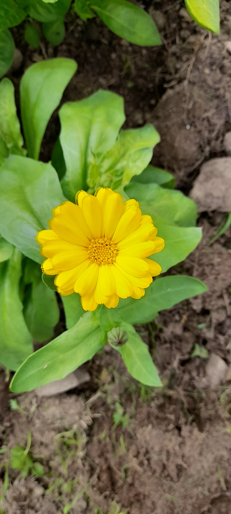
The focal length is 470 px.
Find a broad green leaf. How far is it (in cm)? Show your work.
Location: (88, 135)
Opposite edges: (66, 195), (104, 91)
Size in the image = √((104 - 66)² + (195 - 91)²) = 111 px
Actual size ≈ 6.4 cm
Distance from the camera = focal length · actual size / size in the image = 470 · 6.4 / 111 = 27.1 cm
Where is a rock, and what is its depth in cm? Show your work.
Location: (63, 383)
Opposite edges: (36, 394), (89, 374)
Size in the image = √((89 - 36)² + (394 - 374)²) = 57 px
Actual size ≈ 3.8 cm
Distance from the camera = focal length · actual size / size in the image = 470 · 3.8 / 57 = 31.3 cm
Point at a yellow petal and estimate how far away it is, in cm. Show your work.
Location: (112, 213)
Opposite edges: (108, 237), (116, 193)
Size in the image = √((116 - 108)² + (237 - 193)²) = 45 px
Actual size ≈ 2.1 cm
Distance from the camera = focal length · actual size / size in the image = 470 · 2.1 / 45 = 21.9 cm
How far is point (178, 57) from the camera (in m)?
0.318
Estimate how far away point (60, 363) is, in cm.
25.4
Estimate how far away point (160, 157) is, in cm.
32.7
